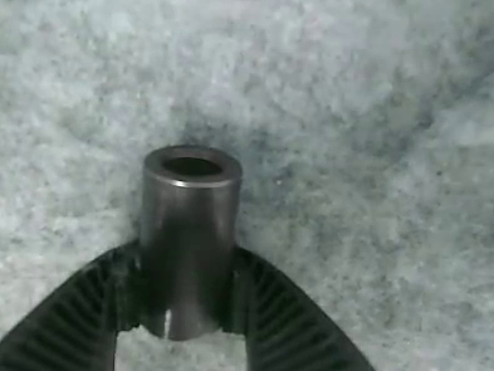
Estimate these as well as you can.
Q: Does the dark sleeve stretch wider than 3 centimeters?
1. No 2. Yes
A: 1.
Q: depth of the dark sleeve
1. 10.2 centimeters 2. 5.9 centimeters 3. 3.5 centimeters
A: 1.
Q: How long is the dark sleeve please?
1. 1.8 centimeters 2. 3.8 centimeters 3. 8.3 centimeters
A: 2.
